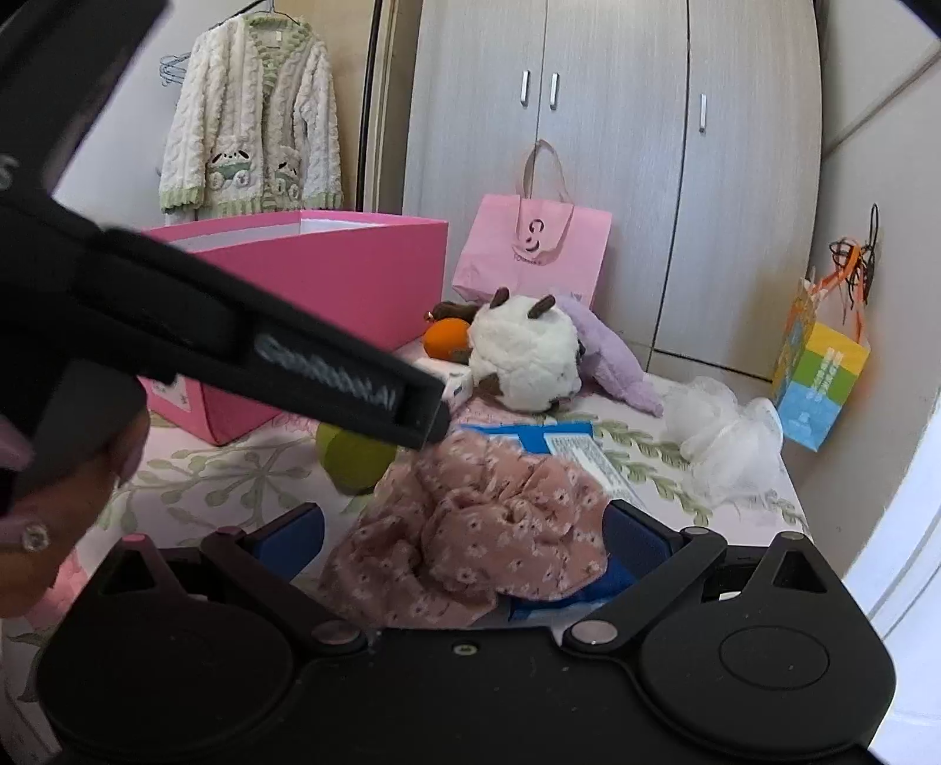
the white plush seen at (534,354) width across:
7.3 centimeters.
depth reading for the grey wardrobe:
74.6 centimeters.
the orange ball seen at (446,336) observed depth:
33.5 centimeters.
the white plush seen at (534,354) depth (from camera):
27.3 centimeters.
